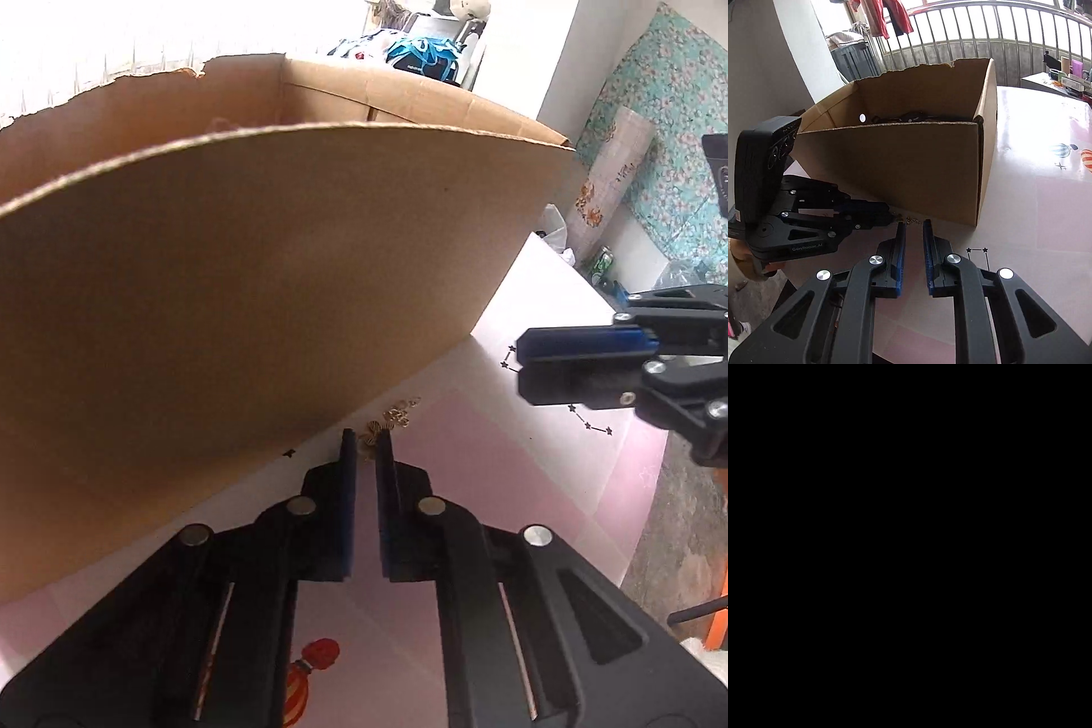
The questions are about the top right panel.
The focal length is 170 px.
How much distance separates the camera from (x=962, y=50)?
1348 mm

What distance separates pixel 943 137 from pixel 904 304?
0.443 ft

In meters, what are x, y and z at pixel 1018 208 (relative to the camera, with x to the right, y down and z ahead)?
(0.111, 0.027, 0.150)

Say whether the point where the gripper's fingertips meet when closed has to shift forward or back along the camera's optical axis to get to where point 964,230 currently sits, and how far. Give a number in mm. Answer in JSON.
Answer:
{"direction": "forward", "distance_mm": 26}

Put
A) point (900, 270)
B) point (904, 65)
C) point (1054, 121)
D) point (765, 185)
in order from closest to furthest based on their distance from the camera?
point (900, 270) < point (765, 185) < point (1054, 121) < point (904, 65)

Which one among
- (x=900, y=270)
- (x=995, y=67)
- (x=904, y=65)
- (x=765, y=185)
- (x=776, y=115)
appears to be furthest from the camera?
(x=904, y=65)

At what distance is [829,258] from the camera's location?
17.1cm

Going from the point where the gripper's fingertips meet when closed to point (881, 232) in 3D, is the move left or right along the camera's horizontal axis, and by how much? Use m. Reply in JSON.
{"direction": "left", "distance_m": 0.034}

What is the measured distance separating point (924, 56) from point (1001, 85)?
90.9 centimetres

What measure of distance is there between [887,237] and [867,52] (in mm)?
1587

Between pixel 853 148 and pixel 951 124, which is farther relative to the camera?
pixel 853 148

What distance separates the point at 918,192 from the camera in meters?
0.146

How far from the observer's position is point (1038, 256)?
0.366 ft

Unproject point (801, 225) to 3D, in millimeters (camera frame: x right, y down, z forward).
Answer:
(-97, 38, 128)

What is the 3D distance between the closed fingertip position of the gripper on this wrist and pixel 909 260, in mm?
40

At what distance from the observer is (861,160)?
14.2cm

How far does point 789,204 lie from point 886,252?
12.0 centimetres

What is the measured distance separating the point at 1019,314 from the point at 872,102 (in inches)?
15.90

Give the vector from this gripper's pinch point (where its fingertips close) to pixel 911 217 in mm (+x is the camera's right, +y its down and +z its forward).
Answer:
(-2, -2, 54)

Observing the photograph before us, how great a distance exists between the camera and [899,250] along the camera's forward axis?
89mm

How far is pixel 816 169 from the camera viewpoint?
8.73 inches

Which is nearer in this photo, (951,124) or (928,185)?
(951,124)

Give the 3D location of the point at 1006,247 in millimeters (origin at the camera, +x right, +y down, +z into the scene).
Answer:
(87, 59, 129)

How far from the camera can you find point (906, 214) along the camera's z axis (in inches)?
7.30

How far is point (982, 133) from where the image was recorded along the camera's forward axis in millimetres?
76

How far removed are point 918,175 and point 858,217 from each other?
0.270ft

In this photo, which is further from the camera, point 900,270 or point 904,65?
point 904,65
